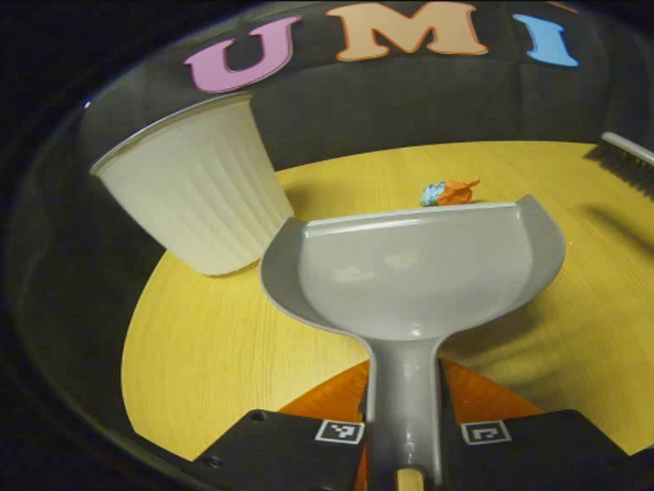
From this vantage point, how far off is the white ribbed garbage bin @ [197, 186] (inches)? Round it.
Roughly 10 inches.
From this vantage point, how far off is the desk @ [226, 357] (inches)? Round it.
Roughly 10 inches.
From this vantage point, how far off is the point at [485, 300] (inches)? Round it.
Roughly 6 inches.
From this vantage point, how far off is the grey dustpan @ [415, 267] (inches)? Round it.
Roughly 7 inches.
